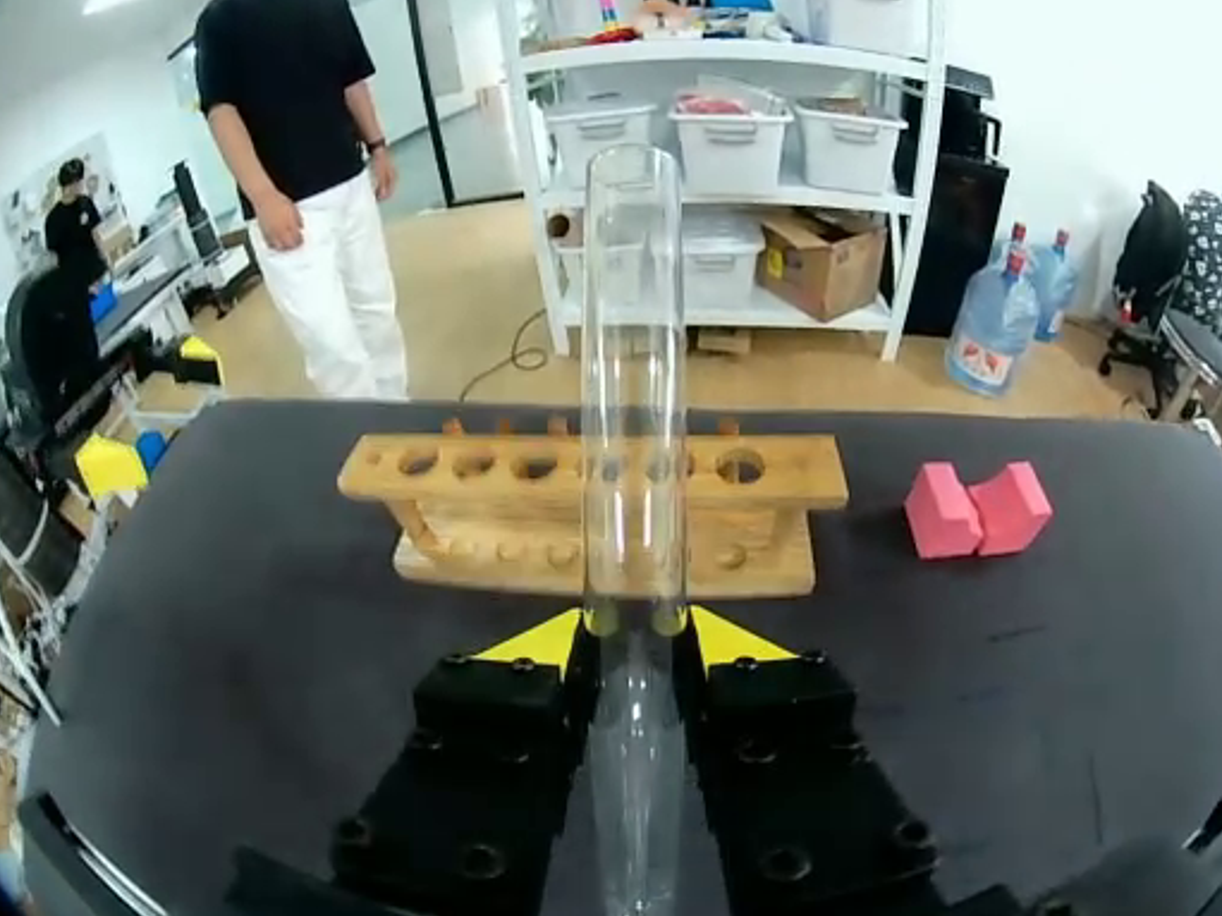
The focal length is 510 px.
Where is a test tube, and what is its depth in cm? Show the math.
Position in the image: (630, 333)
Edges: (583, 545), (684, 544)
Span in the image = √((684 − 583)² + (545 − 544)²) = 101 px
Physical span ≈ 1.9 cm
Depth = focal length × physical span / span in the image = 510 × 1.9 / 101 = 9.6 cm
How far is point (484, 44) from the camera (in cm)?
233.3
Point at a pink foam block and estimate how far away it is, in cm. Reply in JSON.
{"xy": [1012, 505], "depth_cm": 24.3}
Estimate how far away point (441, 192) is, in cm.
312.0
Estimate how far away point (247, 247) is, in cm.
250.1
